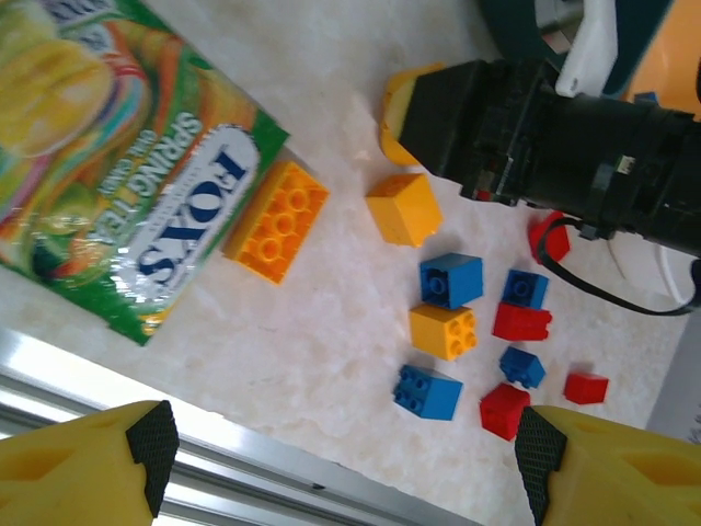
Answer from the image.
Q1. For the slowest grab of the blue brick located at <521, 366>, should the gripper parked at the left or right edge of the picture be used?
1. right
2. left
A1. 2

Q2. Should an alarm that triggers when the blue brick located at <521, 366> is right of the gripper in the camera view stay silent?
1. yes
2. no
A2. 2

